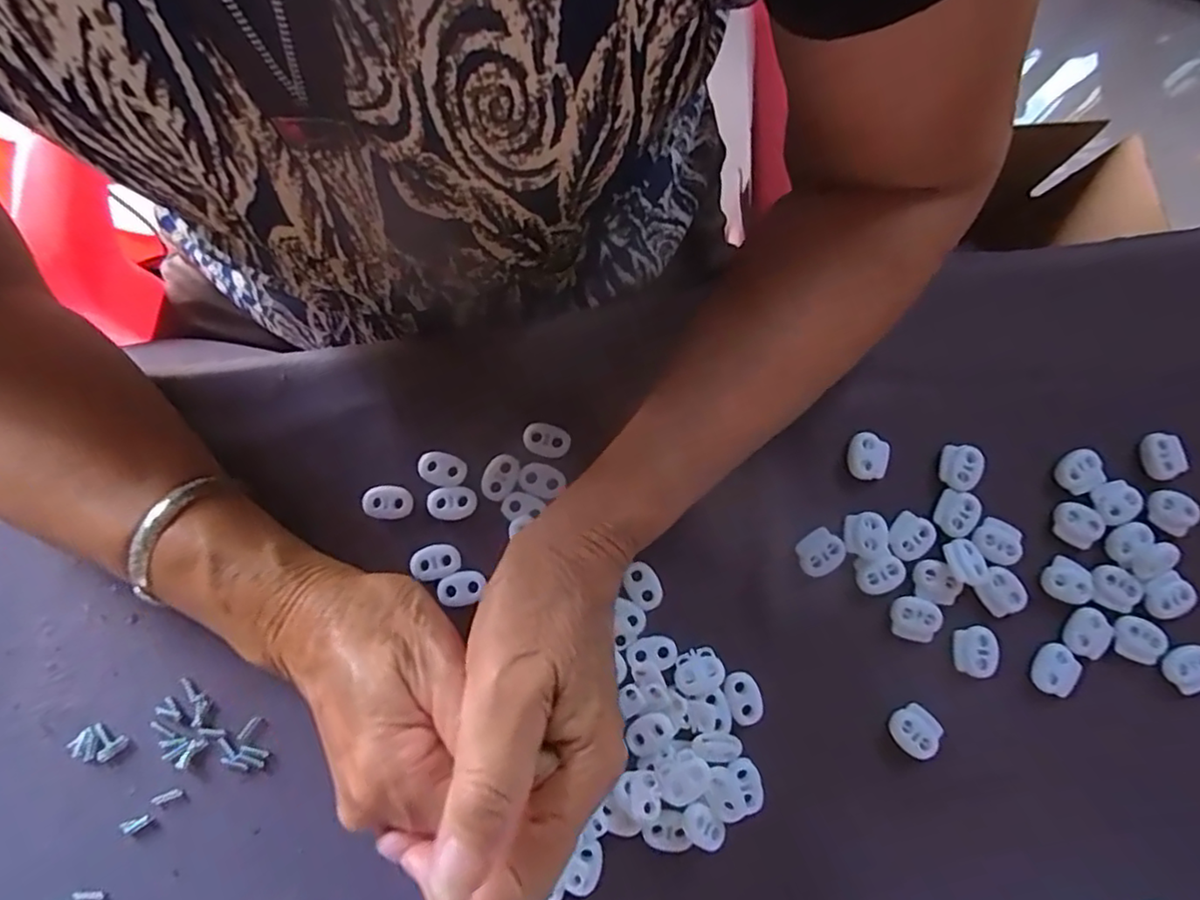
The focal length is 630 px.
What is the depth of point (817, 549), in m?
0.29
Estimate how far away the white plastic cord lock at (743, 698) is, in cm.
28.0
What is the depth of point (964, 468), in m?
0.30
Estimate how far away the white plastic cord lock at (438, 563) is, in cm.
28.8
